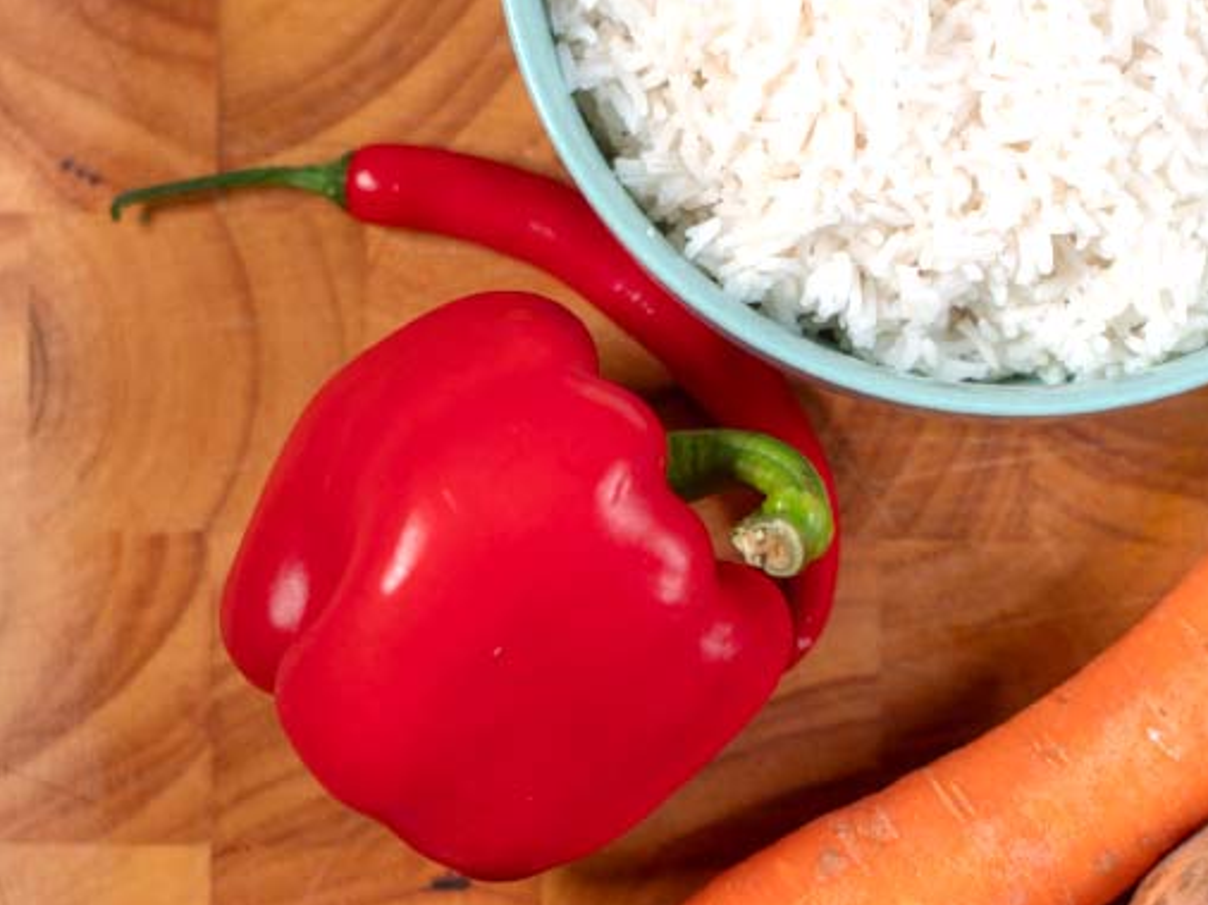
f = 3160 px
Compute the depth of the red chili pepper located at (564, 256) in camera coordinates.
56.1 cm
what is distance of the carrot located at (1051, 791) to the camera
56.1 cm
